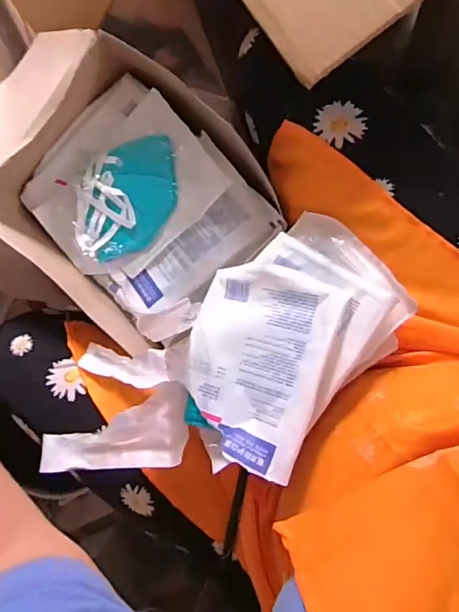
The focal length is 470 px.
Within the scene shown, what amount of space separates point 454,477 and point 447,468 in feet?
0.04

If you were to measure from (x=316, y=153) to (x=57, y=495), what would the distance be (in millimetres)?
692

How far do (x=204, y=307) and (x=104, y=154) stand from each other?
8.18 inches

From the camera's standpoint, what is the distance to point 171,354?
433 millimetres

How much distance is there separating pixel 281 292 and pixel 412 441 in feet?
0.48

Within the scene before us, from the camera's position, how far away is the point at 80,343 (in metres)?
0.49

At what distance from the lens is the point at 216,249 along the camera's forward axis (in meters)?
0.48

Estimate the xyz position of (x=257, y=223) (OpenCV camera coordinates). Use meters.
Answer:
(0.029, -0.085, 0.480)

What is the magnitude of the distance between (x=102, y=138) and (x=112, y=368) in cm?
24.2

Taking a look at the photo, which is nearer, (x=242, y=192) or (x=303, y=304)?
(x=303, y=304)

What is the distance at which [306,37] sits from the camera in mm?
353

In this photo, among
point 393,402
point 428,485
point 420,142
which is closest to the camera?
point 428,485

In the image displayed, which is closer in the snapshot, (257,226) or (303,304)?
(303,304)

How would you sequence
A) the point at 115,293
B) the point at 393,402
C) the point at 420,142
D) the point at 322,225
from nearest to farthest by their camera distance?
1. the point at 393,402
2. the point at 322,225
3. the point at 420,142
4. the point at 115,293

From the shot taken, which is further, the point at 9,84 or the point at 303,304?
the point at 9,84

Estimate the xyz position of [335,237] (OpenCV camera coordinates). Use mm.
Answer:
(93, -60, 412)

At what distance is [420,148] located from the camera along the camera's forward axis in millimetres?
464

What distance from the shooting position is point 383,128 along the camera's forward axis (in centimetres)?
47.1

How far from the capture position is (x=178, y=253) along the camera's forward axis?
489 millimetres

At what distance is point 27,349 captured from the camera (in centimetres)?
49.1

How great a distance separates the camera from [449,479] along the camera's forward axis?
10.46 inches

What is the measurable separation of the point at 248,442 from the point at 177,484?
113 millimetres

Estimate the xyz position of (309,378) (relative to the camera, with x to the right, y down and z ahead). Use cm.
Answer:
(6.2, 5.5, 36.0)
